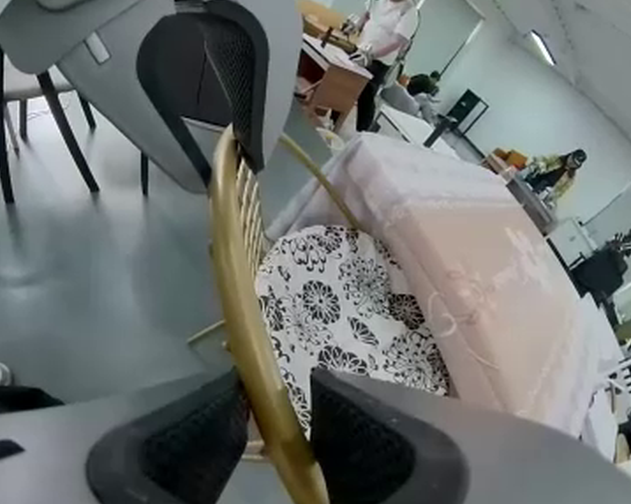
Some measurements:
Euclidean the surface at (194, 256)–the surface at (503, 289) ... 87 centimeters
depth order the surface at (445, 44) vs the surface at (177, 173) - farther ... the surface at (445, 44)
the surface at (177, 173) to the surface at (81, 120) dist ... 144 centimeters
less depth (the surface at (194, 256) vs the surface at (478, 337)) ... the surface at (478, 337)
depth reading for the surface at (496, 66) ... 419 centimeters
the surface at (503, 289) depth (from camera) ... 38 centimeters
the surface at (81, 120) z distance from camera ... 91 centimeters
